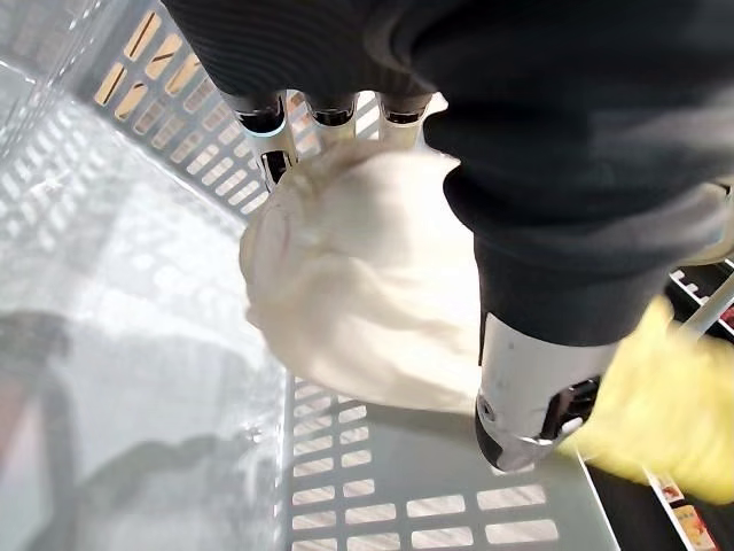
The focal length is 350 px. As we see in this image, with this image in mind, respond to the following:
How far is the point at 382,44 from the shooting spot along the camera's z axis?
0.06m

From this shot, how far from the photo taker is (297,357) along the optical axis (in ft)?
0.44

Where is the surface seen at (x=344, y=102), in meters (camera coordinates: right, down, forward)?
(-0.011, -0.066, 0.125)

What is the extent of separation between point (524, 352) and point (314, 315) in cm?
7.3

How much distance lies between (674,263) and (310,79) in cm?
9.2

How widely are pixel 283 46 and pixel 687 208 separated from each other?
0.09m

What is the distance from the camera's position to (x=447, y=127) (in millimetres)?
63

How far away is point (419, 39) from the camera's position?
0.06 m

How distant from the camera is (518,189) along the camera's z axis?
0.06 metres

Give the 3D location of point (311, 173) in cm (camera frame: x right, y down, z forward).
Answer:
(-2.4, -4.1, 12.7)

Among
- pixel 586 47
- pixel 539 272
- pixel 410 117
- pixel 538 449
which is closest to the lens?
pixel 586 47

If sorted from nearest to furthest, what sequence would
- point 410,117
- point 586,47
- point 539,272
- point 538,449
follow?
point 586,47 → point 539,272 → point 538,449 → point 410,117

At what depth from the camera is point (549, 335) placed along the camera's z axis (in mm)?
73

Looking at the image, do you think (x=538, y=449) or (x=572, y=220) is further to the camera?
(x=538, y=449)

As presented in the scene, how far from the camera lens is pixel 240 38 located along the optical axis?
8.0 cm

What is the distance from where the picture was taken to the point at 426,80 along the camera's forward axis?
0.06 meters

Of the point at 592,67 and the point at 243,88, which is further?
the point at 243,88

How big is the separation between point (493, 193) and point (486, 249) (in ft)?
0.04

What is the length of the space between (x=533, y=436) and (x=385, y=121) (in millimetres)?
116

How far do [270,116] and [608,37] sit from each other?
11.0 centimetres

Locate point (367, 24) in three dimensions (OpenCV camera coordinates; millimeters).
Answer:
(-2, -47, 63)

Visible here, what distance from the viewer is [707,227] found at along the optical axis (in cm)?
5.6

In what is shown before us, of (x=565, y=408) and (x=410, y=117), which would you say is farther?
(x=410, y=117)
